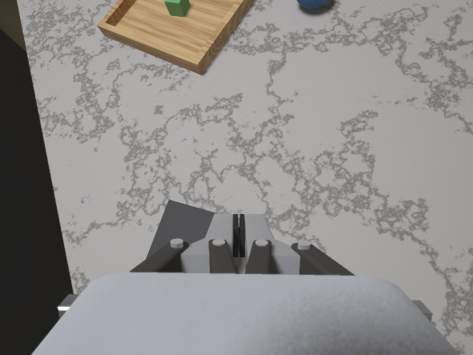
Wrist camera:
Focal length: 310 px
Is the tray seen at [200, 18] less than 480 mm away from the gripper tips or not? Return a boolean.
true
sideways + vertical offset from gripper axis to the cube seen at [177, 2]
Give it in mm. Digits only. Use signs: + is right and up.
(-64, +161)
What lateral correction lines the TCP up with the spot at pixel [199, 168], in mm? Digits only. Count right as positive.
-33
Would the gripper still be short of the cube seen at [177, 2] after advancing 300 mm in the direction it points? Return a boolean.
false
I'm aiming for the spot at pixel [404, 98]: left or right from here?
right
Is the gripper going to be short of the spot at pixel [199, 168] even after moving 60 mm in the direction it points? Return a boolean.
true
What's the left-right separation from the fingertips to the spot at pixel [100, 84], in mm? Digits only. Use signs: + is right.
-148
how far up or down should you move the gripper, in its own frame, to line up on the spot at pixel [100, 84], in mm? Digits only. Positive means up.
+77
